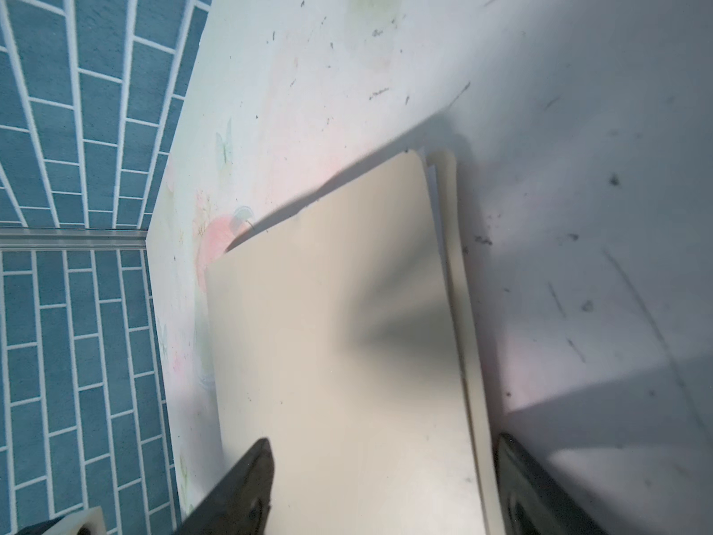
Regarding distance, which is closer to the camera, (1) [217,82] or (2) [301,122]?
(2) [301,122]

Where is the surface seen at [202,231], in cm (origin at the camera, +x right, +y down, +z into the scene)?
(-16.4, -3.6, 33.9)

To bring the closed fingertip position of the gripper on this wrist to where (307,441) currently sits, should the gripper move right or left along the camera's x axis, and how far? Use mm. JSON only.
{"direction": "left", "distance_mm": 31}

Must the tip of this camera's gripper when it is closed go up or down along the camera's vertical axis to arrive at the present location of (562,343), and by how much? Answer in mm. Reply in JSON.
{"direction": "up", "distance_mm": 34}

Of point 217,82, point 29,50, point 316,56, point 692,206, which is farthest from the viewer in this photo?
point 29,50

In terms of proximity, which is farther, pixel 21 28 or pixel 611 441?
pixel 21 28

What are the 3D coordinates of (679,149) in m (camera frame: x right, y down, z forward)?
(0.068, -0.023, 0.059)

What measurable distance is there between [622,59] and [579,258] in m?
0.044

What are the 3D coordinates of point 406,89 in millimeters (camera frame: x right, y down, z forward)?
(20, -63, 115)

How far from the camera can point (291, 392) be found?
0.547 feet

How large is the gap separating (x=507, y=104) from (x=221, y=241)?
10.60 inches

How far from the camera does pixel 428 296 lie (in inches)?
3.98

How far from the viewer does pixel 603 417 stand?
2.75 inches

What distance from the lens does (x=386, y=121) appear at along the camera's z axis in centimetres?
12.3

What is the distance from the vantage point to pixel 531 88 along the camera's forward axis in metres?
0.081

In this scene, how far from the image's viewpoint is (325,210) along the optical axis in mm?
140

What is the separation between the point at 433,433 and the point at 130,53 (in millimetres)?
439

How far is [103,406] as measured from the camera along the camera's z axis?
0.618 metres

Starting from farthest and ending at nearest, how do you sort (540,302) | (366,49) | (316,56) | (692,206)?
(316,56) > (366,49) > (540,302) > (692,206)

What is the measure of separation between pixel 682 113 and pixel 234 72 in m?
0.271

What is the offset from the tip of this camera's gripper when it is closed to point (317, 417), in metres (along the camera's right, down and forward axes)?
(-0.025, 0.016, 0.056)

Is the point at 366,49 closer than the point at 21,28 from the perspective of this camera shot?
Yes

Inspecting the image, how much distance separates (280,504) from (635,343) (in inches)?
8.15

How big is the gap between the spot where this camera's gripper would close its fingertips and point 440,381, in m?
0.029

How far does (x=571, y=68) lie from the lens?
74 mm

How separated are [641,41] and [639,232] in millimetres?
40

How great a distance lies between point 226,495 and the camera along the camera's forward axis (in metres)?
0.071
